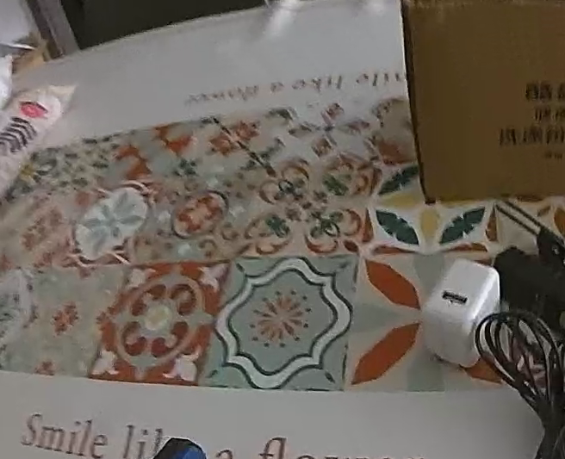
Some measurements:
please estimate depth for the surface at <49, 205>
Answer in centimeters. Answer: 52.3 centimeters
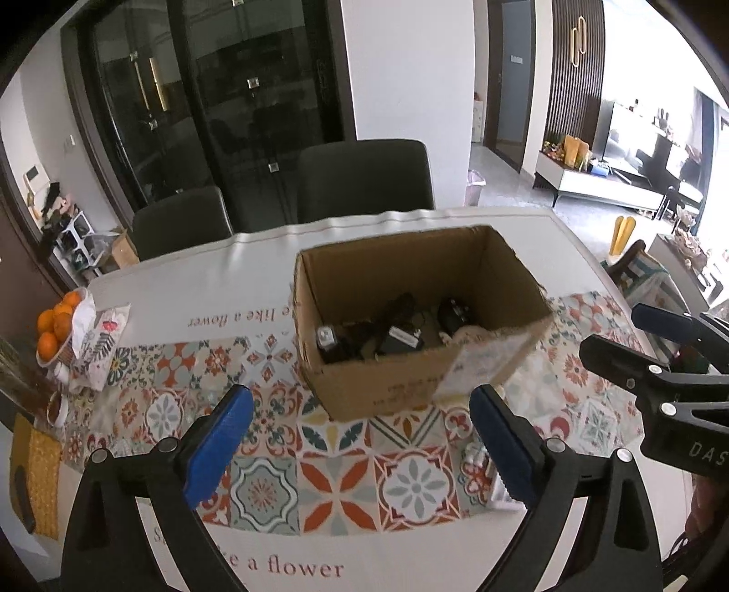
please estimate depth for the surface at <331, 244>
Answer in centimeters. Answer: 30.3 centimeters
